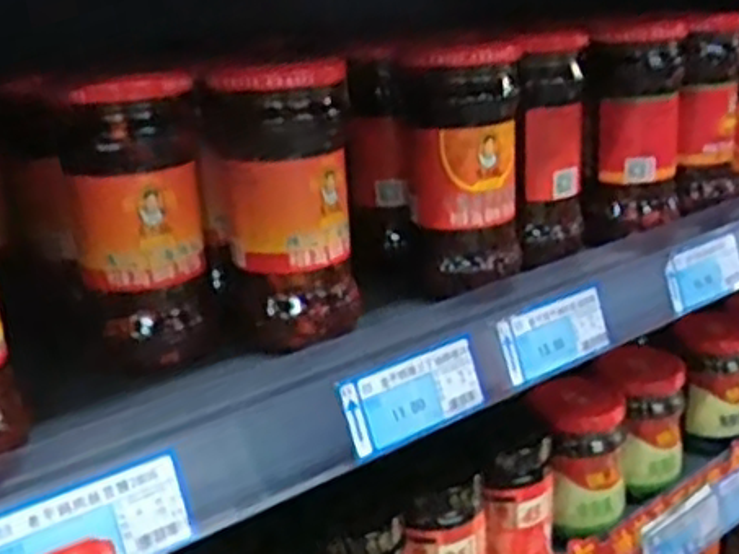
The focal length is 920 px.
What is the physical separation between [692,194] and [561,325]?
16.4cm

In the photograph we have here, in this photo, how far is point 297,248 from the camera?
429mm

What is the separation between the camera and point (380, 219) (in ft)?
1.825

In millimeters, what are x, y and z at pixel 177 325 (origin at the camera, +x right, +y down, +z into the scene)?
(-92, 23, 442)

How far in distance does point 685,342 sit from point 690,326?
0.043ft

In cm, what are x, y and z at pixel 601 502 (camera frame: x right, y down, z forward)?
(15.3, 14.9, 60.1)

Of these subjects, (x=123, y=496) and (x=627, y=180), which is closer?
(x=123, y=496)

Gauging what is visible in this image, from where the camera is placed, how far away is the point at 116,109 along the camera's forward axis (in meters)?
0.404

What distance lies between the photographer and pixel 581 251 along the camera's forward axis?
1.813 ft

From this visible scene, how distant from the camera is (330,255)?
43.7 cm

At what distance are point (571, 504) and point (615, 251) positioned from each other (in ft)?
0.557

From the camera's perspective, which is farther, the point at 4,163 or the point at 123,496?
the point at 4,163

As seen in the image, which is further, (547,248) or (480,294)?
(547,248)

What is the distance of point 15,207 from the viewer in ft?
1.585

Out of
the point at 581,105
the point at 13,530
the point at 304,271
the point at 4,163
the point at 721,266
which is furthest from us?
the point at 721,266

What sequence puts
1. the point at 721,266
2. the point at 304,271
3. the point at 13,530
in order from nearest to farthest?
the point at 13,530
the point at 304,271
the point at 721,266

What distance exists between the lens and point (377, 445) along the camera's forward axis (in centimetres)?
42.9

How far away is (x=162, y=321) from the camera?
440 millimetres

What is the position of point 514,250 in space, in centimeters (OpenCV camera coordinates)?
(8.0, -1.5, 50.2)

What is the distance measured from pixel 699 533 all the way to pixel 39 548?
1.613 ft

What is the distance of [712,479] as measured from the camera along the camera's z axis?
0.678 m

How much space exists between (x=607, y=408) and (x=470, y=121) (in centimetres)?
23.1

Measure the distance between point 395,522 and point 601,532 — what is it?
0.184m
